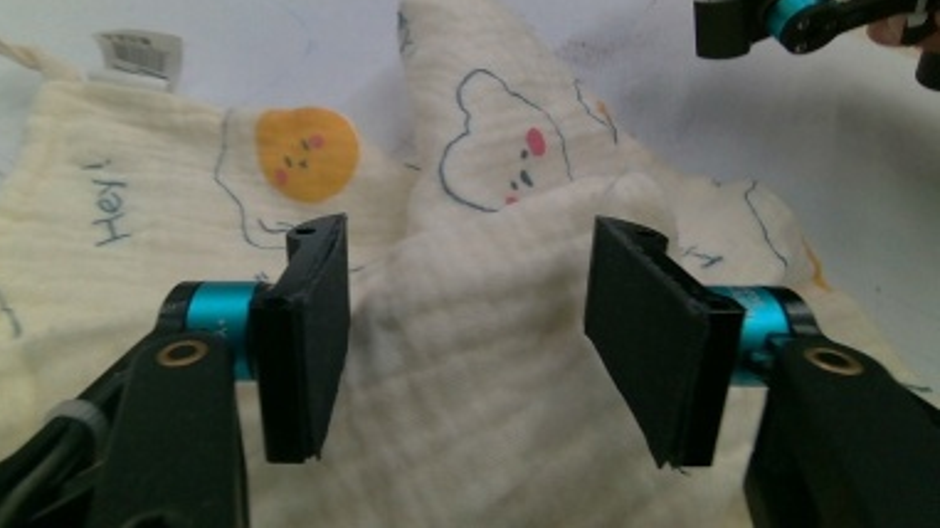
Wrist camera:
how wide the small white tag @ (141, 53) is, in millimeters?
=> 16 mm
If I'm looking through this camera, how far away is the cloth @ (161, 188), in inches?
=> 6.8 in
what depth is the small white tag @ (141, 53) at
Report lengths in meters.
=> 0.194 m
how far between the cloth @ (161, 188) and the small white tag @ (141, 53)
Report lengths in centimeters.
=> 5.8 cm
